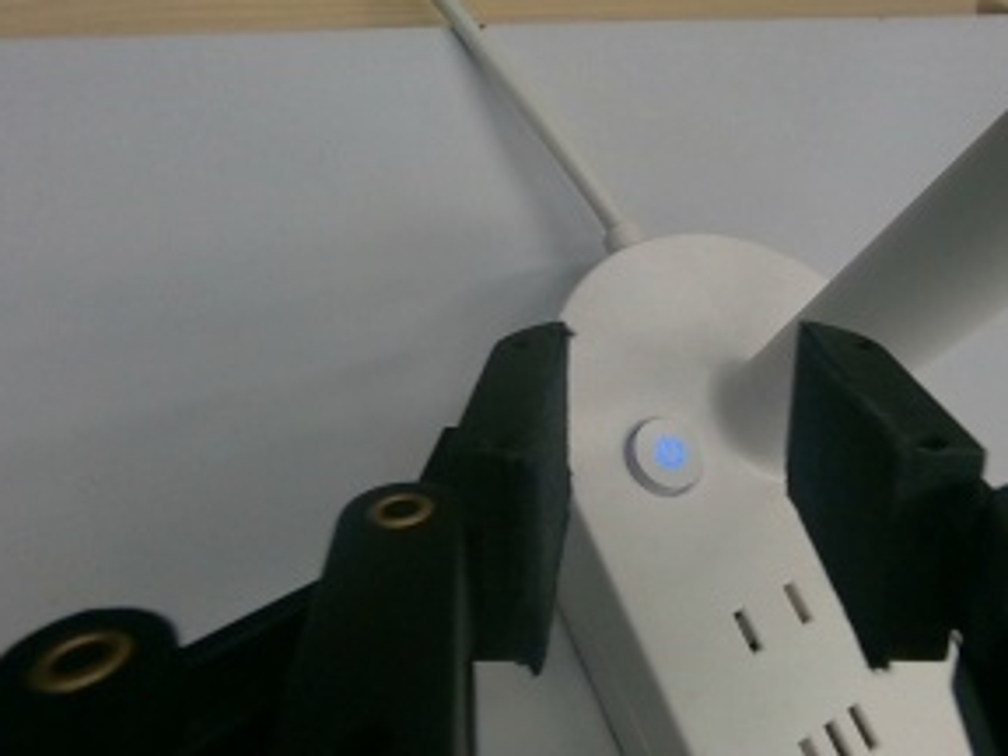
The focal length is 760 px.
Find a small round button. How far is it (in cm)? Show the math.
Pixel: (659, 442)
Opposite edges: (646, 421), (682, 493)
Span in pixels = sqrt((682 - 646)^2 + (493 - 421)^2) = 80 px
True span ≈ 1.6 cm
Depth = focal length * true span / span in pixels = 760 * 1.6 / 80 = 15.2 cm
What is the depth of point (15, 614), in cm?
13.0
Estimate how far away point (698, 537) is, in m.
0.147
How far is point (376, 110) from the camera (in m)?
0.212
